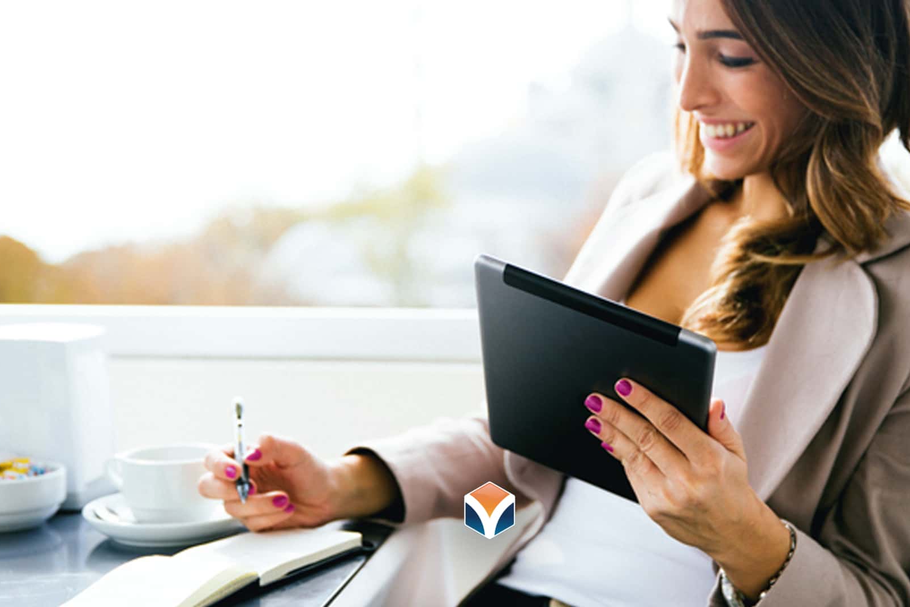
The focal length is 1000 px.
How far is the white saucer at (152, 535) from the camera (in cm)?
106.5
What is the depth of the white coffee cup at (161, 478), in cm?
107.0
